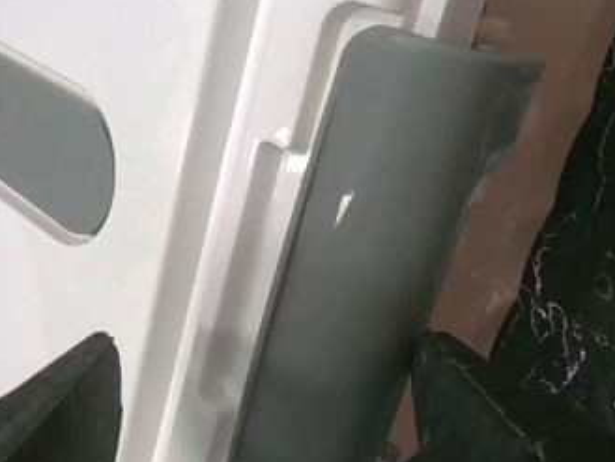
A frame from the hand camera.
Of pixel x=122, y=184 and pixel x=410, y=227, the camera is closer to pixel x=410, y=227.
Of pixel x=101, y=279 and pixel x=210, y=86, the camera is closer to pixel x=210, y=86.
In the real scene, pixel x=126, y=161 and pixel x=157, y=277 are separated by 1 inch, point to point.
